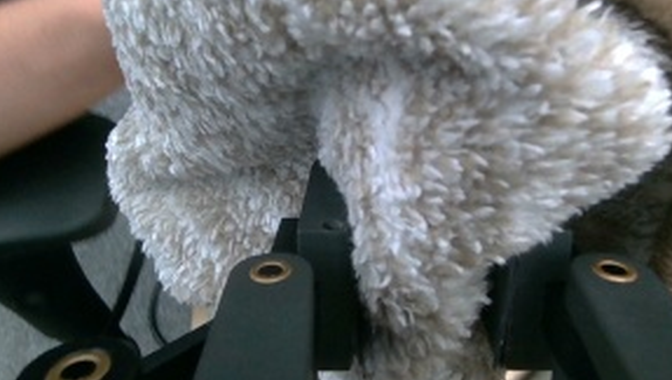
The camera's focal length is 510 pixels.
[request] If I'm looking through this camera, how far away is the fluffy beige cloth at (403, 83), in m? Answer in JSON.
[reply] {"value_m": 0.071}
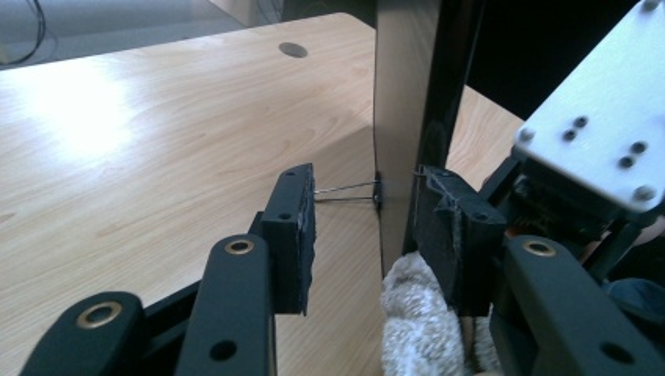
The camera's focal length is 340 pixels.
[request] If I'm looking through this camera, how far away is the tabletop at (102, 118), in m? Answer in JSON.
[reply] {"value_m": 0.353}
